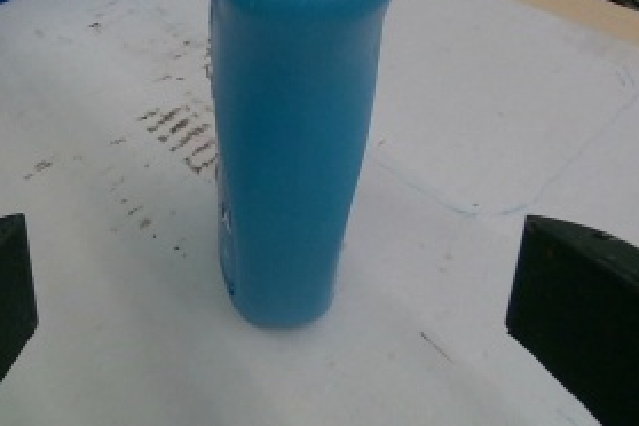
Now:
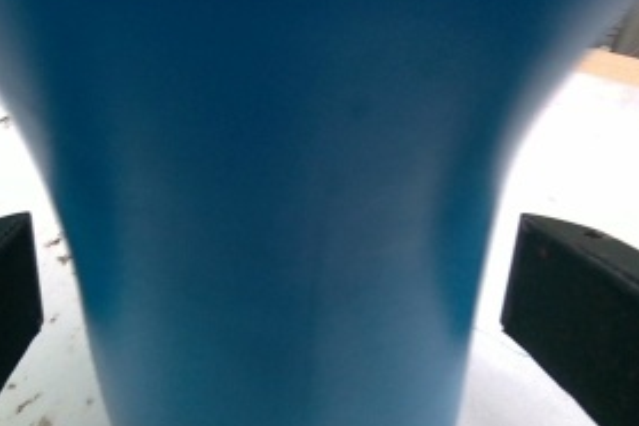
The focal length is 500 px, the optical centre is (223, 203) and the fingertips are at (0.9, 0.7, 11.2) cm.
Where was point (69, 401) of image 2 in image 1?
[160, 212]
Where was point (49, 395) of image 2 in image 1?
[147, 207]
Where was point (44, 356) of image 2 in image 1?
[142, 184]
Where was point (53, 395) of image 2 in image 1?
[150, 207]
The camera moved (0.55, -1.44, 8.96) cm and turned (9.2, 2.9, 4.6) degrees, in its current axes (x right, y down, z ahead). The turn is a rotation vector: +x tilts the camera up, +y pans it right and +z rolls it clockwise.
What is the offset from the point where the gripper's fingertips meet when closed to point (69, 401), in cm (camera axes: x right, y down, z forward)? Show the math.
In image 1: (160, 212)
Lens distortion: small
With the camera's turn undone = (160, 212) rotated by (-9.2, -2.9, -4.6) degrees = (137, 300)
Shift in y = 300 - 401 = -101 px
Pixels from centre = 300 - 203 = 97 px
Depth = (focal length * move down - pixels from centre * move ahead) / shift = (500 * (-1.44) - 97 * 8.96) / (-101) = (-720 - 869.12) / (-101) = -1589.12 / (-101) = 15.7 cm
Right of the camera = (x - centre x) * depth / focal length = (69 - 223) * 15.7 / 500 = -4.8 cm
Down from the camera = (y - centre y) * depth / focal length = (401 - 203) * 15.7 / 500 = 6.2 cm
Offset = (right, down, depth) - fingertips = (-4.8, 6.2, 15.7) - (0.9, 0.7, 11.2) = (-5.7, 5.5, 4.5) cm
Is that point where the fingertips would close? no
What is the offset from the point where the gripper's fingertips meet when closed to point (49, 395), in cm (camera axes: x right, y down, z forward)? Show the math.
In image 1: (147, 207)
Lens distortion: small
With the camera's turn undone = (147, 207) rotated by (-9.2, -2.9, -4.6) degrees = (123, 296)
Shift in y = 296 - 395 = -99 px
Pixels from centre = 296 - 203 = 93 px
Depth = (focal length * move down - pixels from centre * move ahead) / shift = (500 * (-1.44) - 93 * 8.96) / (-99) = (-720 - 833.28) / (-99) = -1553.28 / (-99) = 15.7 cm
Right of the camera = (x - centre x) * depth / focal length = (49 - 223) * 15.7 / 500 = -5.5 cm
Down from the camera = (y - centre y) * depth / focal length = (395 - 203) * 15.7 / 500 = 6.0 cm
Offset = (right, down, depth) - fingertips = (-5.5, 6.0, 15.7) - (0.9, 0.7, 11.2) = (-6.4, 5.3, 4.5) cm
Is that point where the fingertips would close? no
